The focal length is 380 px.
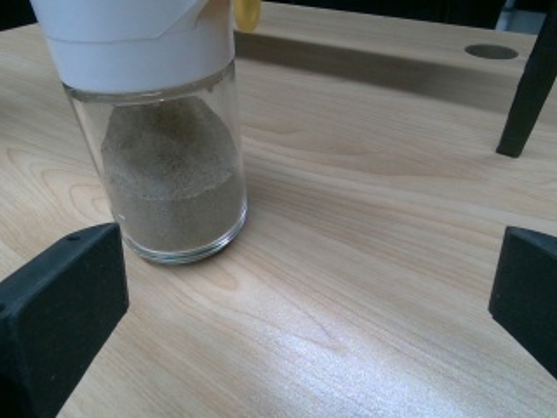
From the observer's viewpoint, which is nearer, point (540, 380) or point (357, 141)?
point (540, 380)

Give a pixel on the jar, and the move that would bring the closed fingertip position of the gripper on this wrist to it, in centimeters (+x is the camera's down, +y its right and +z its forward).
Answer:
(166, 148), offset (-2.7, -4.5, 1.5)

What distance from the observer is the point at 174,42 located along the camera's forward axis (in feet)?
0.35

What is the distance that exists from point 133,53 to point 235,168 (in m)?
0.06

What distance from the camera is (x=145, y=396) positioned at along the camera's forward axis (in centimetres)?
12.2

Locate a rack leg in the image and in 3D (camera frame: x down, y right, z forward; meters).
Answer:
(535, 79), at (-0.068, 0.135, 0.200)

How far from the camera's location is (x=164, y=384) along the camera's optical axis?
0.409 feet

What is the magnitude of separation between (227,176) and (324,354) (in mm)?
76

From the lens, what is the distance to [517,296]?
8.4cm

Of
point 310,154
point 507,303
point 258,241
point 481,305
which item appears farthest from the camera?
point 310,154

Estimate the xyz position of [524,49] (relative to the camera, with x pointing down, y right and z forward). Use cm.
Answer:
(-16.5, 25.5, 39.3)

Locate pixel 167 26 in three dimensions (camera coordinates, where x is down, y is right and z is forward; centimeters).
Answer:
(-5.1, -3.1, 10.4)

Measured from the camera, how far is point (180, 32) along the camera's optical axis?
10.7 cm

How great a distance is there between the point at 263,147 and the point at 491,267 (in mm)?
143

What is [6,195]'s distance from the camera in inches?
7.94

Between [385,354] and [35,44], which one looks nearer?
[385,354]

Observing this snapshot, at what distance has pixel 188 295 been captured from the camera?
15.2 cm

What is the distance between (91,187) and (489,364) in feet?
0.68

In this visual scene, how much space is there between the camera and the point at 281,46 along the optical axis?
396mm
